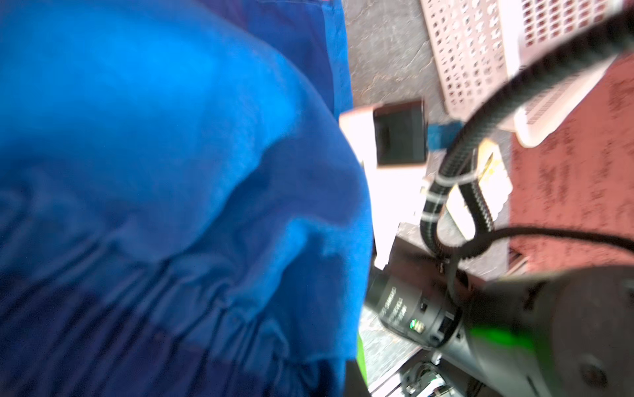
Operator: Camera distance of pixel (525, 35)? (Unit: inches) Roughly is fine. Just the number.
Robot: 14
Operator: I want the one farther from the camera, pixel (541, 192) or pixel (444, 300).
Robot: pixel (541, 192)
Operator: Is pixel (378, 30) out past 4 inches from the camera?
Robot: yep
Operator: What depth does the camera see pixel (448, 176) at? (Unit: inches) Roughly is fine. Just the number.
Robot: 4
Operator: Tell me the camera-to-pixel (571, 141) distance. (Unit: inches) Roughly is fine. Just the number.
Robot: 16
